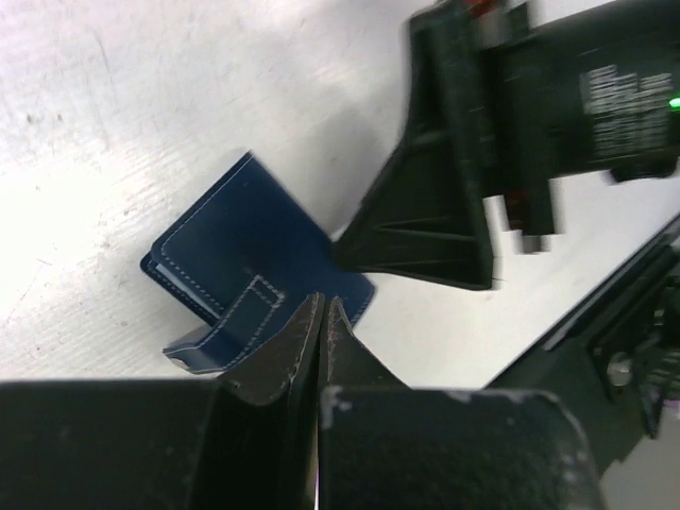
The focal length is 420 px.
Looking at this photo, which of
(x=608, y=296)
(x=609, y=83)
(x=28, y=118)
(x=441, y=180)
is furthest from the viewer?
(x=608, y=296)

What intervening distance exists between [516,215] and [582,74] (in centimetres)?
5.6

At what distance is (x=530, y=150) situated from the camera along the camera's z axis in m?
0.137

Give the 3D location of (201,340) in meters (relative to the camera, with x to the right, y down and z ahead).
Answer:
(-0.061, 0.036, 0.188)

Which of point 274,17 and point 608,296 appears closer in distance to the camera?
point 274,17

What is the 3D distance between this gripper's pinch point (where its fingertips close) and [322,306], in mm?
16

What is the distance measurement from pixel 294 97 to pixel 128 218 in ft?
0.356

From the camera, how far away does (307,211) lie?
238 millimetres

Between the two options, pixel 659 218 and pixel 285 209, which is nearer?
pixel 285 209

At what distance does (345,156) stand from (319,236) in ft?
0.184

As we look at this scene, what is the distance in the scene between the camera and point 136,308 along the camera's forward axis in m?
0.206

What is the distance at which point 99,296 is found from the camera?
0.199m

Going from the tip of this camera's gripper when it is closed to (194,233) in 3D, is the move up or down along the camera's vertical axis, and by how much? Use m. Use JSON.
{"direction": "up", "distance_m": 0.029}

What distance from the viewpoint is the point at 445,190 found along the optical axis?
159 mm

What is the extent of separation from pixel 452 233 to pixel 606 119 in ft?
0.208

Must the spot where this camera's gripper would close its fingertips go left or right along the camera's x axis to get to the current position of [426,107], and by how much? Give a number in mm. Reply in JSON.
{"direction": "right", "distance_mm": 34}

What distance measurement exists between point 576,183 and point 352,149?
19.6cm

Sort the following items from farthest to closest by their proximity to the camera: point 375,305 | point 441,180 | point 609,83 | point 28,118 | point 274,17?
point 375,305 > point 274,17 > point 28,118 > point 441,180 > point 609,83

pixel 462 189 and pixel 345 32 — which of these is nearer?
pixel 462 189

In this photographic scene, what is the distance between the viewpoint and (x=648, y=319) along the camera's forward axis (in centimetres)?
35.7

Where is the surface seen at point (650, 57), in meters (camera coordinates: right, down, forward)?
(0.094, -0.061, 0.124)

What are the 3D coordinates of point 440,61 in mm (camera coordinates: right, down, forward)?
(30, -58, 121)

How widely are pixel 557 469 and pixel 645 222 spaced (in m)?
0.426

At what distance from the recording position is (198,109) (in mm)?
211

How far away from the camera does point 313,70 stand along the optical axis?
0.767 feet

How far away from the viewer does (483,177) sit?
141mm

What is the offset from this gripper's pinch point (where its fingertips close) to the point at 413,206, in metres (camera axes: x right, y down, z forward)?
(0.036, -0.039, 0.020)
